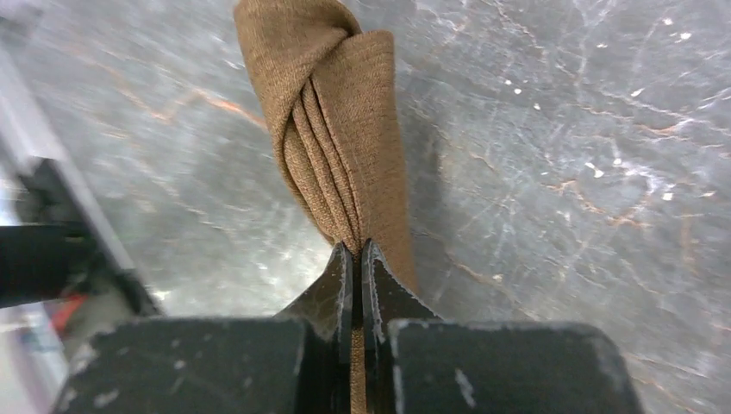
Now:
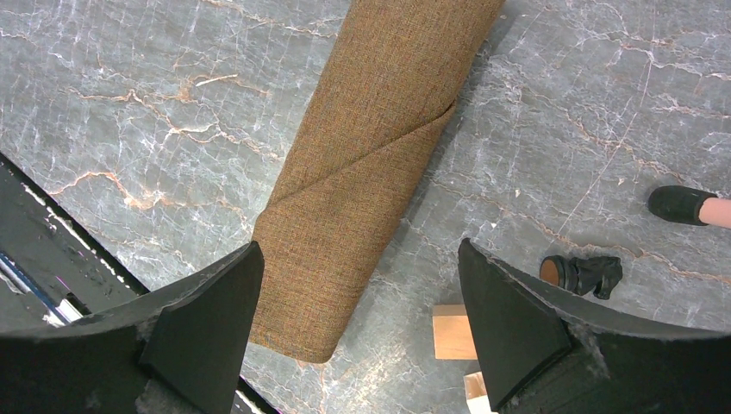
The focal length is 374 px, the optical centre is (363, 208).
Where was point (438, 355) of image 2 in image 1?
out of view
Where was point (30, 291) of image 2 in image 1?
out of view
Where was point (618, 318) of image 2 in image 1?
on the gripper
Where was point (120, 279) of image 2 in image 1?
out of view
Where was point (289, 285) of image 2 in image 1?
out of view
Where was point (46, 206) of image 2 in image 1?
out of view
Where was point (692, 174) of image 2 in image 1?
out of view
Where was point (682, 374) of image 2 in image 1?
on the gripper
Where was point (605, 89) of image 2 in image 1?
out of view
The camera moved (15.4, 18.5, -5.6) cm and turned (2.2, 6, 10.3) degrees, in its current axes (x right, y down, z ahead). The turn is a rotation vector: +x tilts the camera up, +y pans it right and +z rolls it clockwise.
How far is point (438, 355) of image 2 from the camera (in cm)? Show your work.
Same point in image 1: out of view, so can't triangulate
Estimated depth ≈ 21.3 cm
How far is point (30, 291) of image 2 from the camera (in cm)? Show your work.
Same point in image 1: out of view, so can't triangulate
Estimated depth ≈ 29.9 cm
